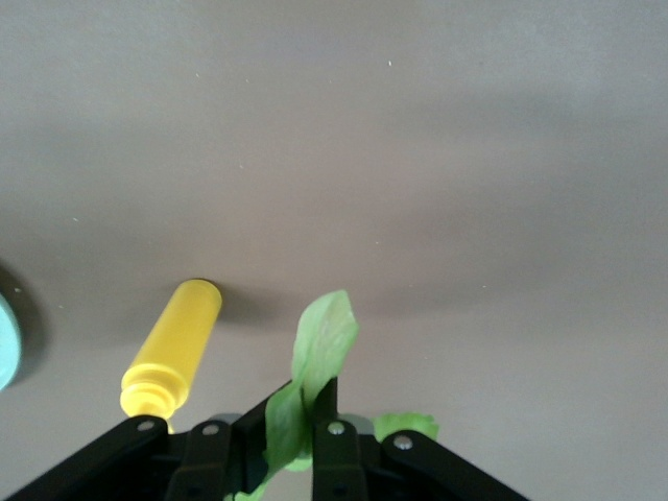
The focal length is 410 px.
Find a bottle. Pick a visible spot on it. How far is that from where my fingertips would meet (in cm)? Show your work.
Where the fingertips would meet: at (310, 399), depth ≈ 16.4 cm
Bottle: at (157, 383), depth ≈ 28.0 cm
Ahead = object depth − fingertip depth = 28.0 − 16.4 = 11.6 cm
Right of the fingertips ≈ -11.4 cm
Down from the fingertips ≈ 3.2 cm
Distance = √(ahead² + right² + down²) = √(11.6² + (-11.4)² + 3.2²) = 16.6 cm
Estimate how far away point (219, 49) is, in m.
0.32
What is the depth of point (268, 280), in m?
0.41
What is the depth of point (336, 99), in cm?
34.3
